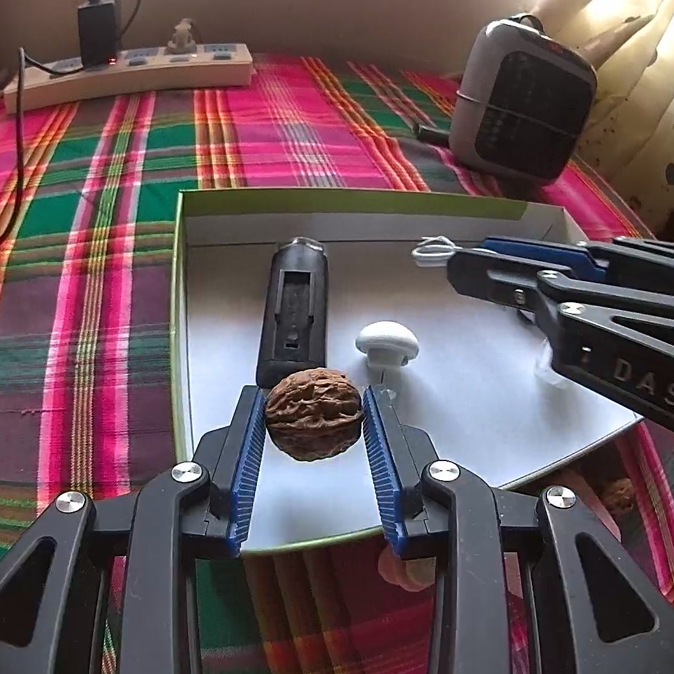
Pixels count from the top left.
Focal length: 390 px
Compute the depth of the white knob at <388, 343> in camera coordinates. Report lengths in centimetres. Its depth is about 14.7 cm.
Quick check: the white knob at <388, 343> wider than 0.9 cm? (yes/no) yes
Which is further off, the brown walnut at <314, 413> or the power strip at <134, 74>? My answer is the power strip.
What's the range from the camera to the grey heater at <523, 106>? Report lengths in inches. That's 9.6 in.
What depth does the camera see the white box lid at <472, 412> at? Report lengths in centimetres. About 15.8 cm.
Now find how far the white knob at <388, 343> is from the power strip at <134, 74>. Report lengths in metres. Best guess: 0.329 m.
